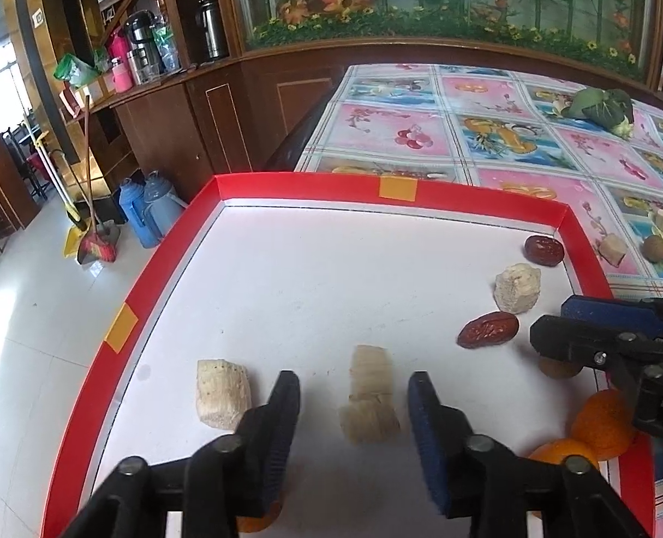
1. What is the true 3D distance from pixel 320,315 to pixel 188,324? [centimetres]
roughly 7.5 centimetres
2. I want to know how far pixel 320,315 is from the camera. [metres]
roughly 0.173 metres
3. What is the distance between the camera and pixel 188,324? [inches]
roughly 6.9 inches
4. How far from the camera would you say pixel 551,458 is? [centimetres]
roughly 8.9 centimetres
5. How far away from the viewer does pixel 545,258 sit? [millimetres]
roughly 181 millimetres
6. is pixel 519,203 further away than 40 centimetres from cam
no
